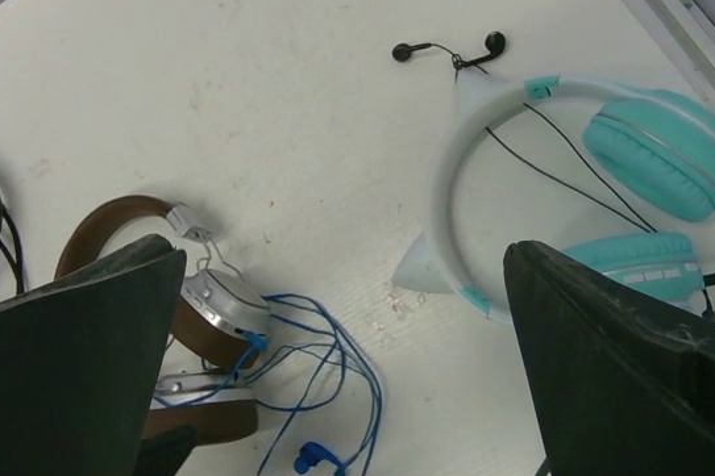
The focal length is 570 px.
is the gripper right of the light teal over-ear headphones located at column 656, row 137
Nope
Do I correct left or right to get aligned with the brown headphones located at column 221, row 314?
left
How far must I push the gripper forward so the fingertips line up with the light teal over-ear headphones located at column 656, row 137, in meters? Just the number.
0.141
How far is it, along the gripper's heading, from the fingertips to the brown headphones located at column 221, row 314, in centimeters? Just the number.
9.4
